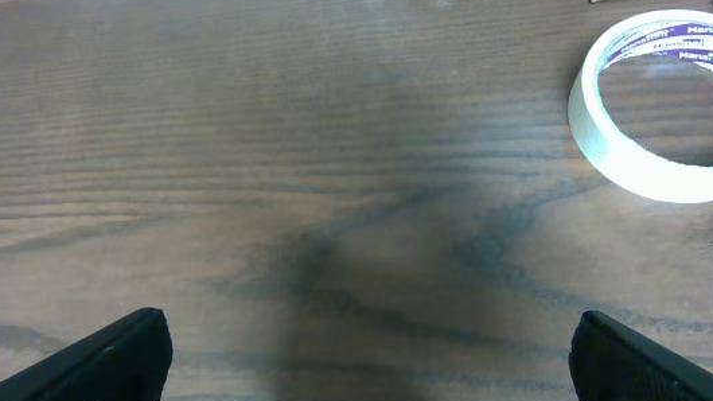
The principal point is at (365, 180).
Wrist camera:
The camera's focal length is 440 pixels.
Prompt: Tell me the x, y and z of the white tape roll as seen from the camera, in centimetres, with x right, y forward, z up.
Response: (15.8, 20.8, 6.9)

